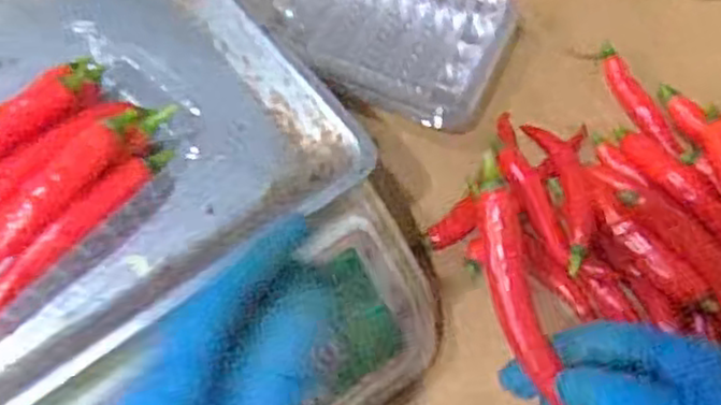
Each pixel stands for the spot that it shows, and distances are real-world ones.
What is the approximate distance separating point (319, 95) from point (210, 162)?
0.067 m

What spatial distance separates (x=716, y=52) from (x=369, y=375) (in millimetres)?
343

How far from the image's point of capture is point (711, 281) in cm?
44.3

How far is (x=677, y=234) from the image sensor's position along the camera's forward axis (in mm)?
451

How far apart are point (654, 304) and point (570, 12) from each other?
23.4cm

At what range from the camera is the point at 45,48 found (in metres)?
0.444

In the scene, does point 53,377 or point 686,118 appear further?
point 686,118

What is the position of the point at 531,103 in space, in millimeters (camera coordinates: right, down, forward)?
(121, -70, 544)

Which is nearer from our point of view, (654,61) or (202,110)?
(202,110)

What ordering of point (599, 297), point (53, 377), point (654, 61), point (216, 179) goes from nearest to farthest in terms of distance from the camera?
point (53, 377) → point (216, 179) → point (599, 297) → point (654, 61)

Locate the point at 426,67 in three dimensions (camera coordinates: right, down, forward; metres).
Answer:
(0.046, -0.095, 0.539)

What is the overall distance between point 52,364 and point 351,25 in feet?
1.033

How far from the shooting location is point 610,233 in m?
0.460

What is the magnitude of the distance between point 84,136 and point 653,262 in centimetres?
32.2

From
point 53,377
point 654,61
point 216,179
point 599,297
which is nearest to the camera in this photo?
point 53,377

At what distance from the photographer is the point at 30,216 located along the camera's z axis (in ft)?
1.190

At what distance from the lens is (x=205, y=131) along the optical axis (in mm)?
409

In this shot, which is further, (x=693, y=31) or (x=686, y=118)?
(x=693, y=31)

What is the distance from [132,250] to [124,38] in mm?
129

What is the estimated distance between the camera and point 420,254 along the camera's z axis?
480mm

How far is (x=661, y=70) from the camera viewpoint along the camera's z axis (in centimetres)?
53.7

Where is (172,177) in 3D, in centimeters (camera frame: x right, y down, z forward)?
(-9.6, -1.3, 39.5)

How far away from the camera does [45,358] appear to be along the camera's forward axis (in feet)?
1.177
